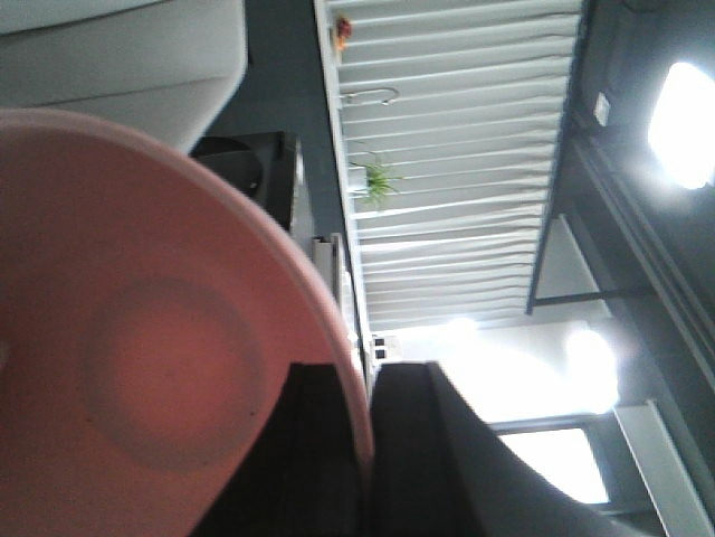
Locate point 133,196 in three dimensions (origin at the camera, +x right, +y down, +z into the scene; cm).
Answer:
(-5.2, -1.4, 13.1)

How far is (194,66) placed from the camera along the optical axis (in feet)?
3.326

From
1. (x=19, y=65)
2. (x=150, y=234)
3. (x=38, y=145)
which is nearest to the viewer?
(x=38, y=145)

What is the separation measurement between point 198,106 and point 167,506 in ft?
3.160

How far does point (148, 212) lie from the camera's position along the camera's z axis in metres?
0.136

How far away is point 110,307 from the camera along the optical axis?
0.155m

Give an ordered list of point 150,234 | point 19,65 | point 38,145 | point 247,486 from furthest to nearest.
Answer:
point 19,65 → point 150,234 → point 38,145 → point 247,486

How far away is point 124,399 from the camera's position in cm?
15.8

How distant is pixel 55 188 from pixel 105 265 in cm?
3.0

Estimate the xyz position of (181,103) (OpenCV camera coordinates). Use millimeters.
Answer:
(-316, -278, 1014)

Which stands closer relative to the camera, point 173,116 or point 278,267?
point 278,267

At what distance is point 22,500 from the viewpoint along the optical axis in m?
0.145

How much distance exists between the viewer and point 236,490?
0.248ft

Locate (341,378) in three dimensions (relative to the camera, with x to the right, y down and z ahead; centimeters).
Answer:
(-0.2, 2.2, 9.7)

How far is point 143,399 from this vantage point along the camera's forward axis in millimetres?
158

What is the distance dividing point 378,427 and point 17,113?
86 millimetres

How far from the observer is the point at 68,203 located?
132 mm

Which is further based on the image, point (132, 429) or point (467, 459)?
point (132, 429)

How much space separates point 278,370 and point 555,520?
9.2 cm

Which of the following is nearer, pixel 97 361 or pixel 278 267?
pixel 278 267

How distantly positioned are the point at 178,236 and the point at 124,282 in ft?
0.083

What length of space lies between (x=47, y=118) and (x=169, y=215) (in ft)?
0.125

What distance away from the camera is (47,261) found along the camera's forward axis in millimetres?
147
